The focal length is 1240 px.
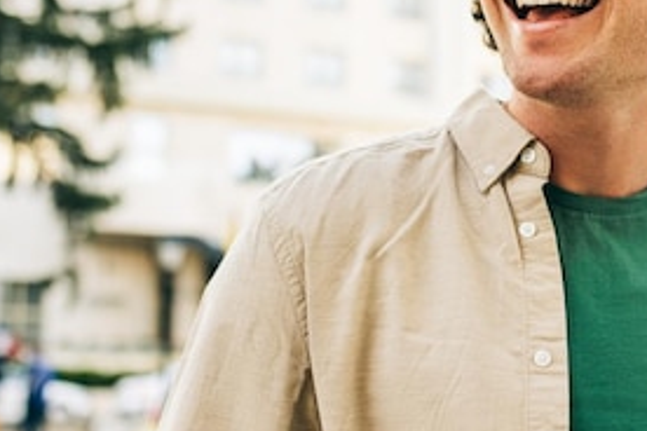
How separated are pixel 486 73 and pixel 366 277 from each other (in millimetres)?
47120

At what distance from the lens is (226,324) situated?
1757 mm

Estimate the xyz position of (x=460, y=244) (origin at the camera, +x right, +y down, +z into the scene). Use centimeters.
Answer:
(20, 4, 183)

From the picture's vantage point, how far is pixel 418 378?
1732mm

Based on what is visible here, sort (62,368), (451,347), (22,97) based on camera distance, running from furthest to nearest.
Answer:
1. (62,368)
2. (22,97)
3. (451,347)

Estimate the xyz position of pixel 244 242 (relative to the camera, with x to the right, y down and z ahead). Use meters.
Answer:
(-0.11, 0.04, 1.84)

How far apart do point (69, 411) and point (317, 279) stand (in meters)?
30.5

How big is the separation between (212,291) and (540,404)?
0.50 metres

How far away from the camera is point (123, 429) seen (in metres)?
21.0

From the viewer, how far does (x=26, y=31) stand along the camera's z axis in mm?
16607

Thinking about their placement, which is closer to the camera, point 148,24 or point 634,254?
point 634,254

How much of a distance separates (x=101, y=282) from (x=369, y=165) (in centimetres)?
4078

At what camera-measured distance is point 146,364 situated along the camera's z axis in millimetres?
39434

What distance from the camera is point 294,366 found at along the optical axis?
69.1 inches

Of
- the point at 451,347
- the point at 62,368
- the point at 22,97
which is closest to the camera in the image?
the point at 451,347

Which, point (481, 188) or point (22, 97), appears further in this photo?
point (22, 97)

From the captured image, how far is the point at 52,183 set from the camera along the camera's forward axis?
17172 mm

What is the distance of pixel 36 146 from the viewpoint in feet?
56.0

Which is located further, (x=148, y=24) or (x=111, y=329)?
(x=111, y=329)

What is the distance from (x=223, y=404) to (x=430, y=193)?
1.47 feet

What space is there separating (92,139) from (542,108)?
39.4 m

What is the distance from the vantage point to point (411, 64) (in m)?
45.8

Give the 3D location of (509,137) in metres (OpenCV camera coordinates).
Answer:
(0.29, -0.12, 1.93)
